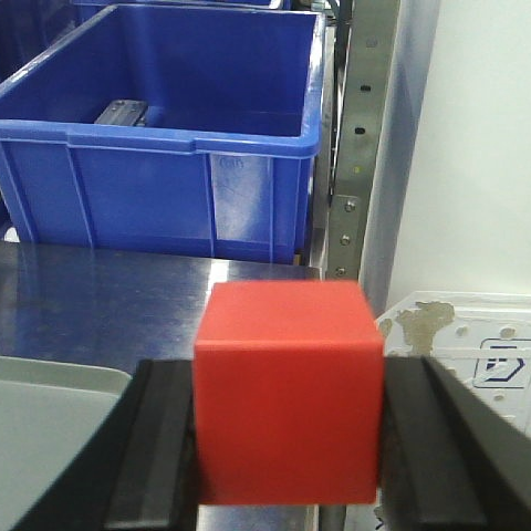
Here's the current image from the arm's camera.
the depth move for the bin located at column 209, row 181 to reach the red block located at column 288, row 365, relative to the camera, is closer
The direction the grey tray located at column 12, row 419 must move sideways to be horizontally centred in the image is right.
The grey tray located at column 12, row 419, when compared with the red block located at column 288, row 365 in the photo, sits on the left.
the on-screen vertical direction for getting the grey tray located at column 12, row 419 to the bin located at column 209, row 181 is up
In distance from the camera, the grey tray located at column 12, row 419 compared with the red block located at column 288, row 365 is farther.
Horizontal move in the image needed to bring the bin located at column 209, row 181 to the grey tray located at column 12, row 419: left.
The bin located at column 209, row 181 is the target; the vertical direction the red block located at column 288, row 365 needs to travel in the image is up.
